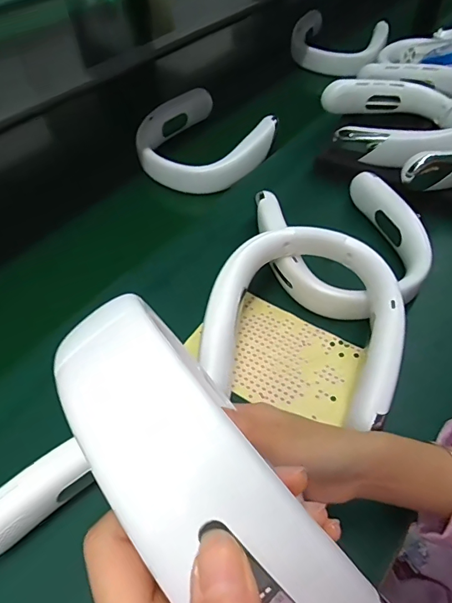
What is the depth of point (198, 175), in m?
0.639
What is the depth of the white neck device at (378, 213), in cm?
52.1
